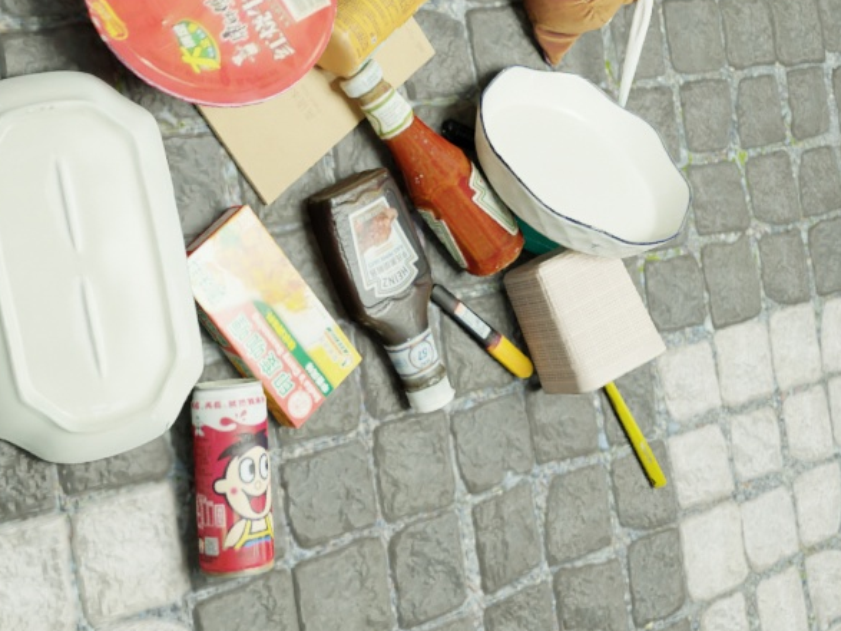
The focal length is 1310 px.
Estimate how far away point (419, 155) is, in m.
1.04
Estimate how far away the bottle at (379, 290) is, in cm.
104.3
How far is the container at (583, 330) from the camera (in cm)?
112.2
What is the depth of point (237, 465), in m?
0.91
